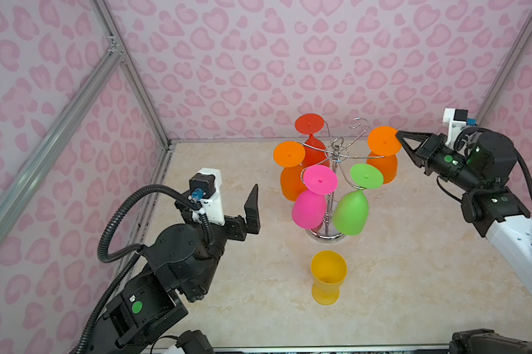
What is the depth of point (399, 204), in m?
1.047
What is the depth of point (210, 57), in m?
1.003
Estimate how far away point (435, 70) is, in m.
1.046
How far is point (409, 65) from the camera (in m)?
1.032
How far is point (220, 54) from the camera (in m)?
0.998
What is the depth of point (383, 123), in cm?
121.3
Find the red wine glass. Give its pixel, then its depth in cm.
(310, 124), 81.5 cm
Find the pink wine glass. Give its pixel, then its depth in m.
(320, 181), 0.689 m
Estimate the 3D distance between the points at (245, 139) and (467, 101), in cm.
82.9
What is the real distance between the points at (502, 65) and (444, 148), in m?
0.598
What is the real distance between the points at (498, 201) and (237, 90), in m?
0.846
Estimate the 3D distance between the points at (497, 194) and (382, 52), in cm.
59.8
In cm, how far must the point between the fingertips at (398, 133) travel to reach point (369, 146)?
7.2
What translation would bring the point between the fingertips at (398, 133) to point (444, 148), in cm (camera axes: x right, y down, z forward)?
7.1, 3.7, -7.0
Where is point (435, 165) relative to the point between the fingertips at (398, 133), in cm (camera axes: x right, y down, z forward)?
5.5, 7.1, -7.0
